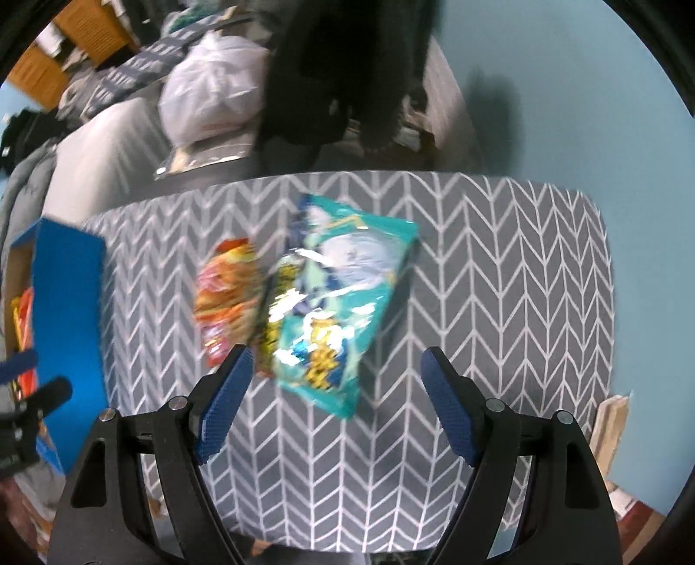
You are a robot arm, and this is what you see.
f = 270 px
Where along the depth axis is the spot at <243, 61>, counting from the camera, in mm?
Its depth is about 381 mm.
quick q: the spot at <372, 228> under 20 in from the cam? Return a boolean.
True
